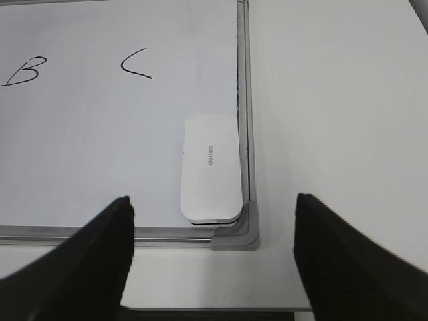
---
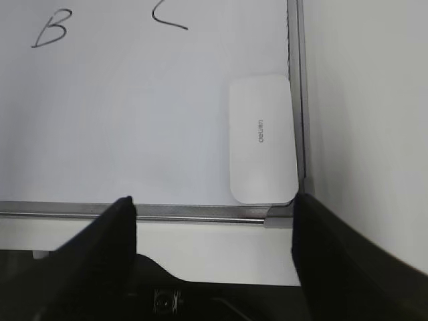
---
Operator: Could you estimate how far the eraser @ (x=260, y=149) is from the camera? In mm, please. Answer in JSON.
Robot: {"value_mm": 317}
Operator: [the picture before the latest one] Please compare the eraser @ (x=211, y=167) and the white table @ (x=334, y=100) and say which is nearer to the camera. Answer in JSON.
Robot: {"value": "eraser"}
